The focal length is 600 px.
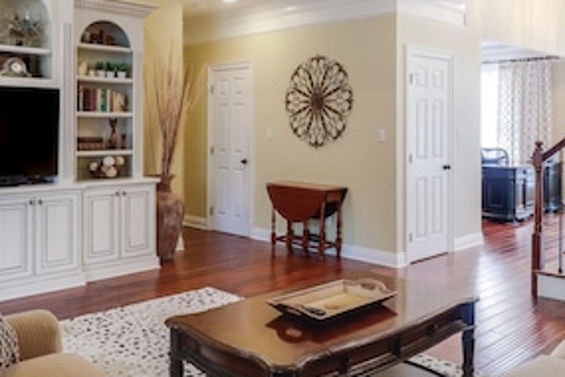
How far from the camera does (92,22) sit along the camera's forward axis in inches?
201

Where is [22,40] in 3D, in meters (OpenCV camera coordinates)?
(-2.08, -1.20, 4.84)

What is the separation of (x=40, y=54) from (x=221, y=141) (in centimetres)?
277

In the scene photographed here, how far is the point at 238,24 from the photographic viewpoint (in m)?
6.79

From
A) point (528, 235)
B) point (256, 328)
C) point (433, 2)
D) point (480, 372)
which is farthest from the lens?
point (528, 235)

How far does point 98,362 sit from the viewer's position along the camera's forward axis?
130 inches

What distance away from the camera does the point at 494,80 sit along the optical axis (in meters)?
9.85

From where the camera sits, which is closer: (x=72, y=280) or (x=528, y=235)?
(x=72, y=280)

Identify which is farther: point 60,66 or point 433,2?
point 433,2

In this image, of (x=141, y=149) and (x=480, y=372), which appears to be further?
(x=141, y=149)

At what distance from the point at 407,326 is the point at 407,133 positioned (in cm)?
323

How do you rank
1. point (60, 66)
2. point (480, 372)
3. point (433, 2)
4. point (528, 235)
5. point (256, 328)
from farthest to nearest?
point (528, 235) → point (433, 2) → point (60, 66) → point (480, 372) → point (256, 328)

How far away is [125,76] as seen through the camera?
5.30m

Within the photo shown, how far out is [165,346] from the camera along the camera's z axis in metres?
3.55

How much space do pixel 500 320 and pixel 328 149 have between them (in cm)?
257

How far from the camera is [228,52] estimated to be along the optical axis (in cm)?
699

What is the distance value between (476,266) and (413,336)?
3.16m

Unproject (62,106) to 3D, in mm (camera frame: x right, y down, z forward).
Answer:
(-1720, -663, 4761)

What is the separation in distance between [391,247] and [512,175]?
11.0 feet

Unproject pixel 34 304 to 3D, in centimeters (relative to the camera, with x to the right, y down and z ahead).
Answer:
(-176, 81, 446)

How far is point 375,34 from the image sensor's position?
5449 millimetres

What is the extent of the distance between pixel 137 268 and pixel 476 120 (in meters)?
3.72

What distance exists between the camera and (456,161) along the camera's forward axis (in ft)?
20.0
